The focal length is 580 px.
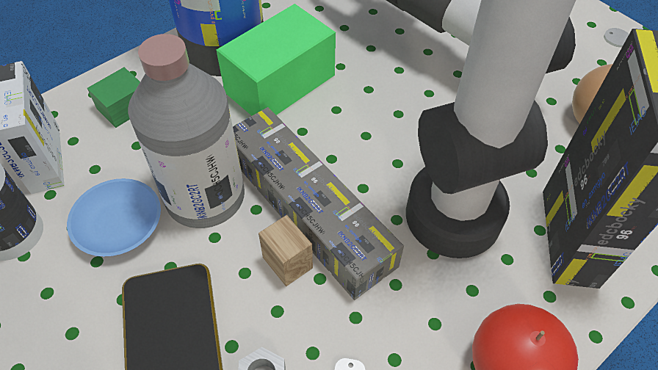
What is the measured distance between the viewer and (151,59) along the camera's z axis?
1.215ft

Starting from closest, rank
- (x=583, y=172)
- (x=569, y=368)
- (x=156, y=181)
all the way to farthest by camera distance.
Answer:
1. (x=569, y=368)
2. (x=583, y=172)
3. (x=156, y=181)

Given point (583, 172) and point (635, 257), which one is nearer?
point (583, 172)

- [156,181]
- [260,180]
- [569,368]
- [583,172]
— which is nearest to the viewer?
[569,368]

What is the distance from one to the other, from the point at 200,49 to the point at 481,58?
12.67 inches

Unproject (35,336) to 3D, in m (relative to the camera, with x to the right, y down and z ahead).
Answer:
(-0.220, 0.114, 0.437)

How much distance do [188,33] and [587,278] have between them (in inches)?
16.27

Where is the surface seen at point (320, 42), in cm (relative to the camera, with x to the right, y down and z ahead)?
(-0.8, -13.2, 54.2)

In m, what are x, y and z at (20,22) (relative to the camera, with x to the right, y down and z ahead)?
(-0.858, -0.453, 1.623)

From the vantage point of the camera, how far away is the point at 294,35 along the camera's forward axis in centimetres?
54.4

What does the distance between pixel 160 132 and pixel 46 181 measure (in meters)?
0.172

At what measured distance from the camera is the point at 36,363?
425mm

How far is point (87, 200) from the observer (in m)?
0.494

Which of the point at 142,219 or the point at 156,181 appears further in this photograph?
the point at 142,219

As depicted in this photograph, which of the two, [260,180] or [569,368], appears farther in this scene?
[260,180]

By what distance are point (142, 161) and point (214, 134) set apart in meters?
0.150

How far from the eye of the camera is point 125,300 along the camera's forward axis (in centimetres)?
44.5

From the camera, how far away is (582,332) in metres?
0.442

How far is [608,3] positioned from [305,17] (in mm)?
1456

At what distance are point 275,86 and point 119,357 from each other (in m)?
0.262

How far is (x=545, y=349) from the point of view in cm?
37.0

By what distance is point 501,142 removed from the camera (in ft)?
1.245

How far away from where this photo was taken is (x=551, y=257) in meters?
0.475
